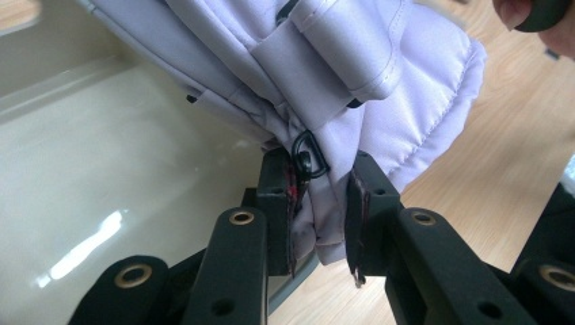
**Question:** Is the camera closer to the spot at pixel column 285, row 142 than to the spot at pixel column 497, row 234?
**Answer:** yes

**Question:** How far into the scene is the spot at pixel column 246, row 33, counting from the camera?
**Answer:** 7.8 cm

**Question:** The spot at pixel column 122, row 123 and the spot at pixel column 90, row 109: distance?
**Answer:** 3.1 cm

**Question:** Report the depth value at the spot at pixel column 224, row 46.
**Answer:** 7.7 cm

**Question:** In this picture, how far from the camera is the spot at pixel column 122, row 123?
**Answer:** 25.3 cm

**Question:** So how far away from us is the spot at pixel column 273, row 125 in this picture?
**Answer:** 8.9 cm

